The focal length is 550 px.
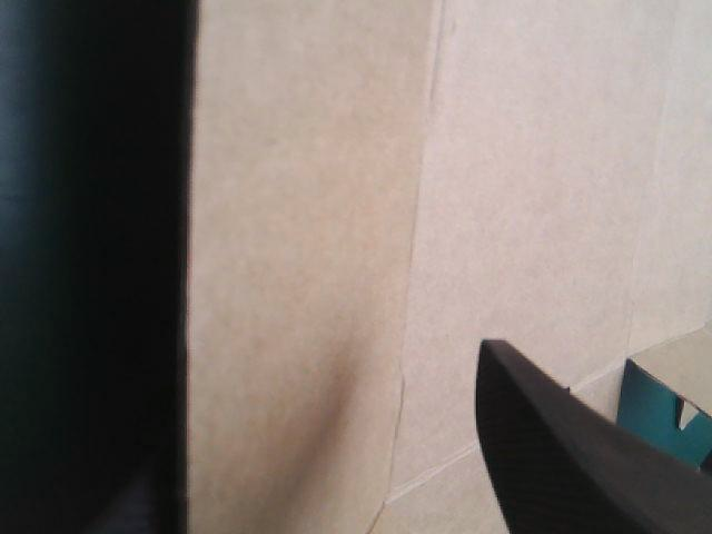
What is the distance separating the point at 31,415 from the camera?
98 mm

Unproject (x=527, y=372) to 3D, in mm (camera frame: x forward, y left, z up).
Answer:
(100, -32, -24)

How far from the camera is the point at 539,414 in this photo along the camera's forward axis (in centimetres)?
8.5

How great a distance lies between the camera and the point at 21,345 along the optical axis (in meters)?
0.095

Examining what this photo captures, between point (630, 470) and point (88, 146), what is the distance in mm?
96

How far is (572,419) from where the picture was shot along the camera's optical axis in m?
0.084

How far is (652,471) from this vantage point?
0.069m

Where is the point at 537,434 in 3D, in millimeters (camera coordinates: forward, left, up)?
(85, -29, -30)

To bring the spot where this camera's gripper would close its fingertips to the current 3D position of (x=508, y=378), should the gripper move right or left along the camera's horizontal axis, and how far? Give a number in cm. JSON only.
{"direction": "right", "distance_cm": 2.6}

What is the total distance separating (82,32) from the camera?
0.304 feet

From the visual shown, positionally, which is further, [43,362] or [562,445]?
[43,362]

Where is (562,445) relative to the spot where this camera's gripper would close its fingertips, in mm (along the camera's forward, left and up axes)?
(-43, -28, 3)

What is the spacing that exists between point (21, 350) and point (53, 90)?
45 millimetres

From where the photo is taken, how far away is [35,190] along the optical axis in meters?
0.092

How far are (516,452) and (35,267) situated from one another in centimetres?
8.8

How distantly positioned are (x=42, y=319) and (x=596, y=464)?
9.0cm

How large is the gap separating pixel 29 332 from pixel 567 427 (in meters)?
0.089

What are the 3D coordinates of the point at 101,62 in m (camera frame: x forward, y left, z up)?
(0.095, 0.043, 0.030)

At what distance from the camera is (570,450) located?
2.96 inches

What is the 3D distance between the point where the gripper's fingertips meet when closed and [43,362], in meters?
0.061

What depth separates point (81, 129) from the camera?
95 mm
